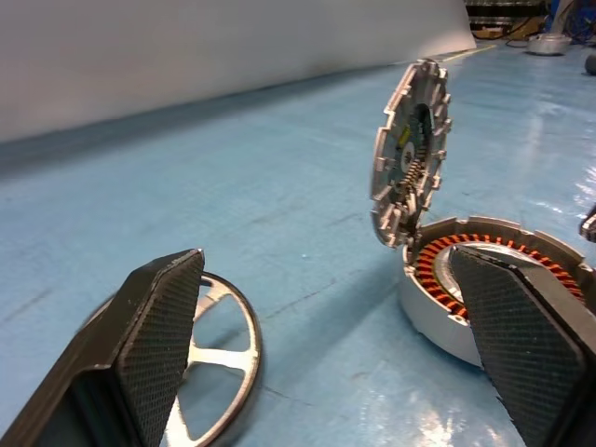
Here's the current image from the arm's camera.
Tell me the distance from the viewpoint to the rotor at pixel (224, 359). -> 178 mm.
Tell me the distance from the viewpoint to pixel (298, 288). -> 223 mm.
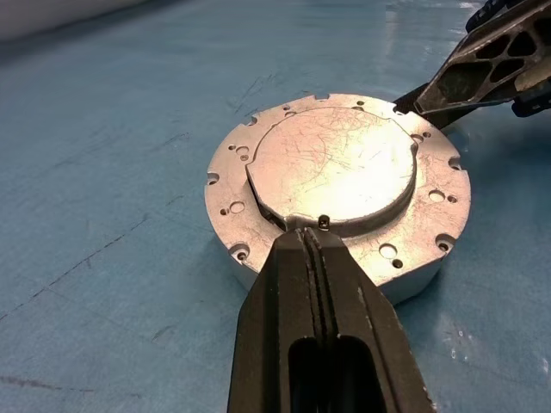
Tell me the distance from the viewpoint to the lid at pixel (331, 164). -> 121 mm.
Tell me the distance from the viewpoint to pixel (445, 101). -> 147 mm.
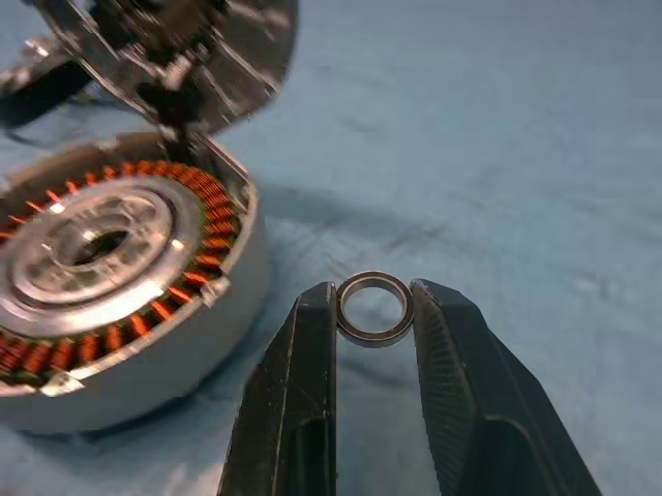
Tell me the distance from the viewpoint to pixel (618, 477). -> 93 mm.
Tell me the distance from the viewpoint to pixel (292, 249). -> 146 mm.
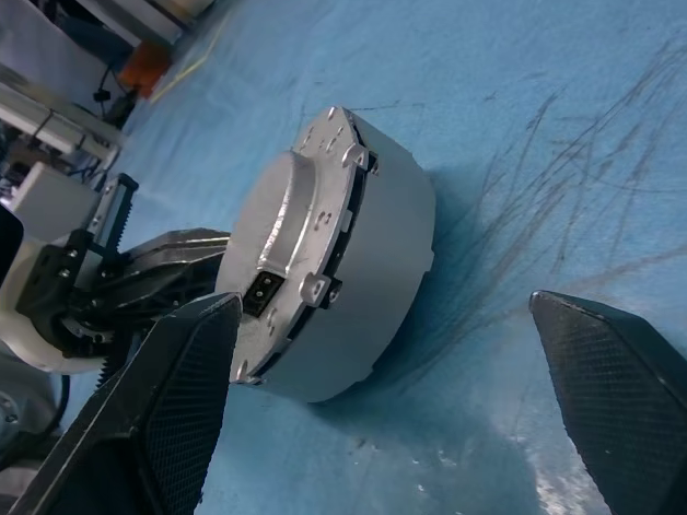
Tell me the distance from the viewpoint to the motor housing at pixel (365, 289). -> 114 mm.
Tell me the distance from the viewpoint to pixel (461, 16). -> 202 mm.
